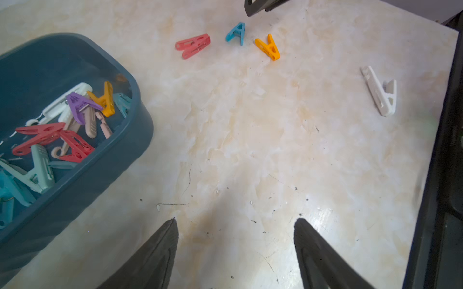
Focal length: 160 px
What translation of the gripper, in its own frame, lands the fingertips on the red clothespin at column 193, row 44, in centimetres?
left: 6, up: 10 and forward: 23

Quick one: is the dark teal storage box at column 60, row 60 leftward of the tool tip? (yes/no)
Yes.

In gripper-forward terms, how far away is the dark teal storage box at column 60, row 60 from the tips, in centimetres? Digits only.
15

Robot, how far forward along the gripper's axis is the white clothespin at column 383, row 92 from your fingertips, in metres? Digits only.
0.17

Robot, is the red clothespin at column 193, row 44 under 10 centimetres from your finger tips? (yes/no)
No.

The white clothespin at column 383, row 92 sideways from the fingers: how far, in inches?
right: 8

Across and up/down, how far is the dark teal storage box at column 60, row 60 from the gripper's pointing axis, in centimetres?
left: 21 and up: 8

